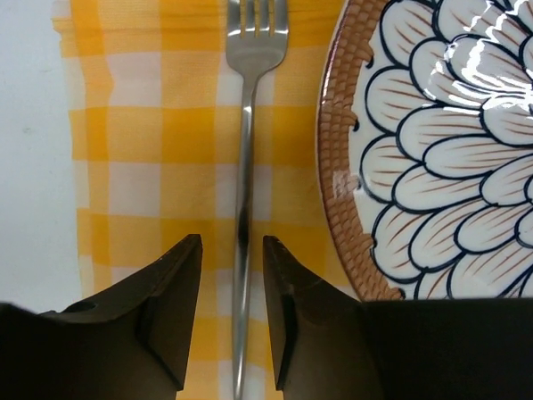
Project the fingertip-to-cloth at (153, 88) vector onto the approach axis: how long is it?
5.7 cm forward.

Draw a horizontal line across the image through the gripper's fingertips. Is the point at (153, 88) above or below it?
In the image, the point at (153, 88) is above the gripper's fingertips.

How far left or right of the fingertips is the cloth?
From here, 3.7 cm left.

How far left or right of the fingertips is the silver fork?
Looks like 0.9 cm right.

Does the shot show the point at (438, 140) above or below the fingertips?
In the shot, the point at (438, 140) is above the fingertips.

